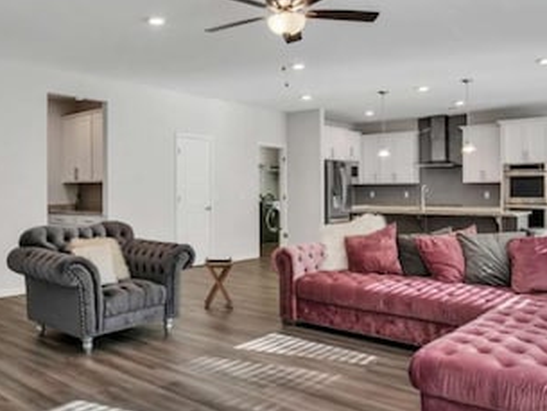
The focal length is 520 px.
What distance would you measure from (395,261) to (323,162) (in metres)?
5.09

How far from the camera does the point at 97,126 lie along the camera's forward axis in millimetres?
7183

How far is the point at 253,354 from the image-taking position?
3.93m

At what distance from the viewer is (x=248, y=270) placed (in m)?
8.01

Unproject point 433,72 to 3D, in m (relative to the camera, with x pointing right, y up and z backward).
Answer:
(2.02, 1.72, -6.97)

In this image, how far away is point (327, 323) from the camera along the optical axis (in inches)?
181

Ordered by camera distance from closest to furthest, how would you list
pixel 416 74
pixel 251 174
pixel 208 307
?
pixel 208 307
pixel 416 74
pixel 251 174

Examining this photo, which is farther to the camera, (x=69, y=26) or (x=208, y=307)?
(x=208, y=307)

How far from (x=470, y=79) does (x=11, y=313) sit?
648cm

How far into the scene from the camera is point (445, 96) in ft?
28.7

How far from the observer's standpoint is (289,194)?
32.9 ft

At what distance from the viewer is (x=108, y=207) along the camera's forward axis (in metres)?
6.81

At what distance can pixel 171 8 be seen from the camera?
4.16m

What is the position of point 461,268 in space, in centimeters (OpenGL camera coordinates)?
(156, -52, -461)

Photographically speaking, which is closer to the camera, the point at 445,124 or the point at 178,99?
the point at 178,99

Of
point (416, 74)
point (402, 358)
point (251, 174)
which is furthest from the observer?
point (251, 174)

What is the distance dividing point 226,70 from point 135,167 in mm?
1885

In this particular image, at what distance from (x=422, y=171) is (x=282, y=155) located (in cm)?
303

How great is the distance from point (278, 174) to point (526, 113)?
4.65 meters

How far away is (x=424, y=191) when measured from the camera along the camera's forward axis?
11086 millimetres

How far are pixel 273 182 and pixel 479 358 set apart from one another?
8870 mm

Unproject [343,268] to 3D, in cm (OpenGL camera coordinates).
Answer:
(64, -59, -507)
